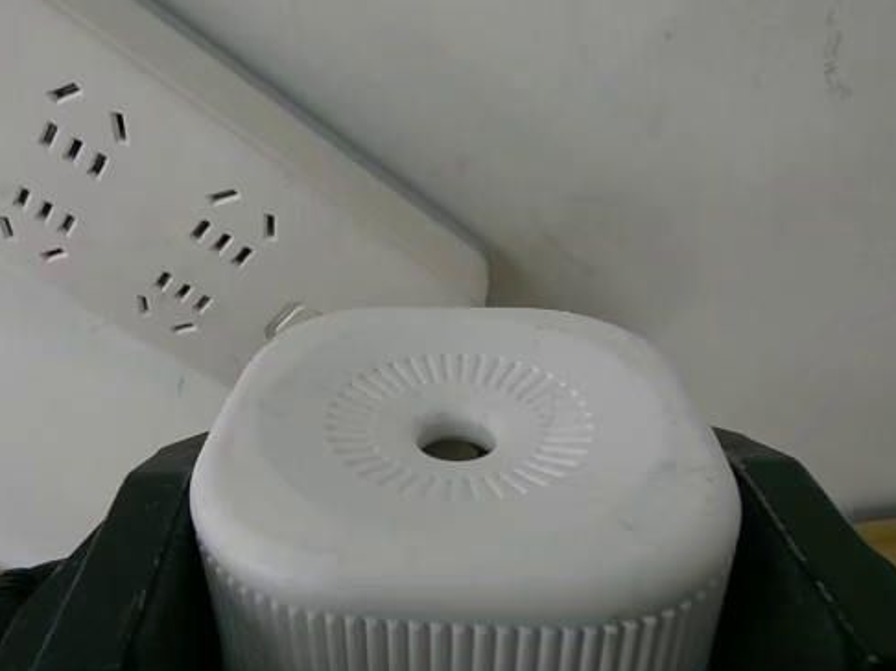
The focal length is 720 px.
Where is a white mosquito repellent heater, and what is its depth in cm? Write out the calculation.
Location: (465, 515)
Endpoints: (205, 560), (729, 560)
Size in pixels = 729 - 205 = 524 px
Real size: about 4.8 cm
Distance = focal length * real size / size in pixels = 720 * 4.8 / 524 = 6.6 cm
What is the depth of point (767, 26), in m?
0.150
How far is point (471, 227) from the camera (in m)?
0.203
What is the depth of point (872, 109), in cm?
15.9
